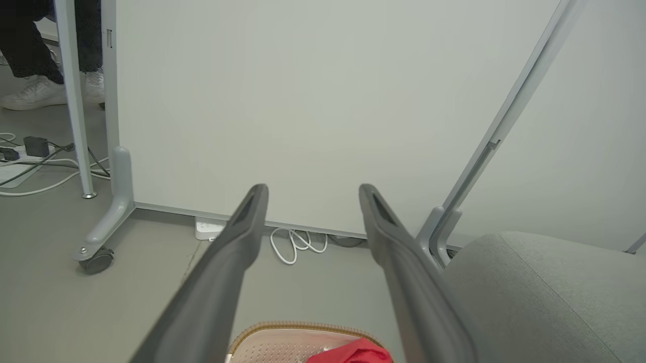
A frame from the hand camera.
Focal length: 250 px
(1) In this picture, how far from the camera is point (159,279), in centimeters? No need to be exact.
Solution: Roughly 59 centimeters from the viewpoint.
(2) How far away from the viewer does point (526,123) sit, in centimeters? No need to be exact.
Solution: I'd estimate 72 centimeters.
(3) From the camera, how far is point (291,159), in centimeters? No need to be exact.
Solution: Roughly 68 centimeters.
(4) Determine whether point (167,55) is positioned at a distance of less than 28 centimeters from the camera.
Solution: no
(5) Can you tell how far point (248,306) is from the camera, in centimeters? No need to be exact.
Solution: The camera is 60 centimeters from point (248,306).
